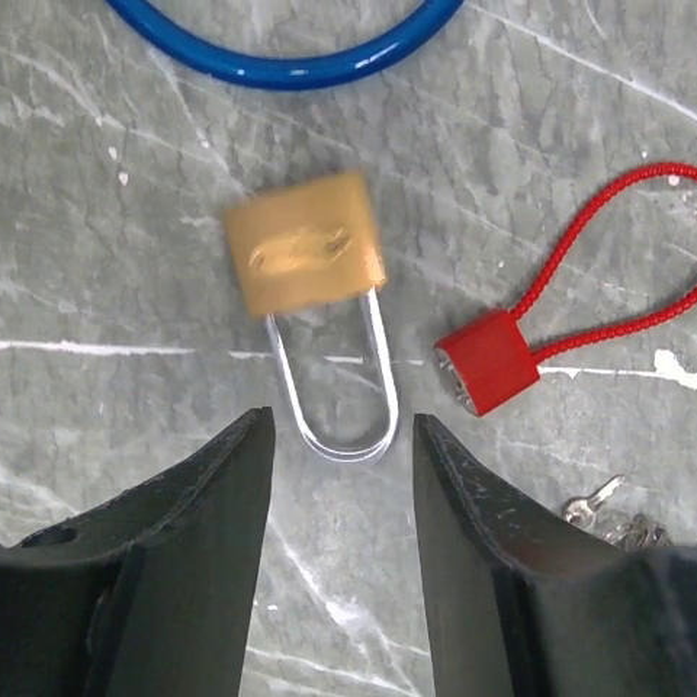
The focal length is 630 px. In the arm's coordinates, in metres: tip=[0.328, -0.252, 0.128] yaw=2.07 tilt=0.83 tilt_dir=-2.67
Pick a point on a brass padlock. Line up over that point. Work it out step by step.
Brass padlock: pixel (304, 231)
Going straight down, the gripper lands at: (347, 376)
Error right in the image ≈ -0.017 m
Error up in the image ≈ 0.057 m
Image right, in the arm's axes = (cos(yaw), sin(yaw)) = (cos(2.07), sin(2.07)) = (-0.479, 0.878)
Image up, in the arm's axes = (-sin(yaw), cos(yaw)) = (-0.878, -0.479)
Move = error right × image right + error up × image up = -0.017 × (-0.479, 0.878) + 0.057 × (-0.878, -0.479) = (-0.042, -0.042) m
Goal = tip + move = (0.328, -0.252) + (-0.042, -0.042) = (0.286, -0.294) m
Distance to move = √((-0.042)² + (-0.042)²) = 0.059 m
Lined up before the move (within 0.02 m)? 0.059 ≥ 0.02, so no
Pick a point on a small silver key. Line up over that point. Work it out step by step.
Small silver key: pixel (581, 507)
Going straight down, the gripper lands at: (347, 376)
Error right in the image ≈ 0.102 m
Error up in the image ≈ -0.057 m
Image right, in the arm's axes = (cos(yaw), sin(yaw)) = (cos(2.07), sin(2.07)) = (-0.479, 0.878)
Image up, in the arm's axes = (-sin(yaw), cos(yaw)) = (-0.878, -0.479)
Move = error right × image right + error up × image up = 0.102 × (-0.479, 0.878) + (-0.057) × (-0.878, -0.479) = (0.001, 0.117) m
Goal = tip + move = (0.328, -0.252) + (0.001, 0.117) = (0.329, -0.135) m
Distance to move = √(0.001² + 0.117²) = 0.117 m
Lined up before the move (within 0.02 m)? 0.117 ≥ 0.02, so no
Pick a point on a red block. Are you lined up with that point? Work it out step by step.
Red block: pixel (484, 352)
Going straight down, the gripper lands at: (347, 376)
Error right in the image ≈ 0.053 m
Error up in the image ≈ 0.012 m
Image right, in the arm's axes = (cos(yaw), sin(yaw)) = (cos(2.07), sin(2.07)) = (-0.479, 0.878)
Image up, in the arm's axes = (-sin(yaw), cos(yaw)) = (-0.878, -0.479)
Move = error right × image right + error up × image up = 0.053 × (-0.479, 0.878) + 0.012 × (-0.878, -0.479) = (-0.036, 0.041) m
Goal = tip + move = (0.328, -0.252) + (-0.036, 0.041) = (0.292, -0.211) m
Distance to move = √((-0.036)² + 0.041²) = 0.055 m
Lined up (within 0.02 m)? 0.055 ≥ 0.02, so no
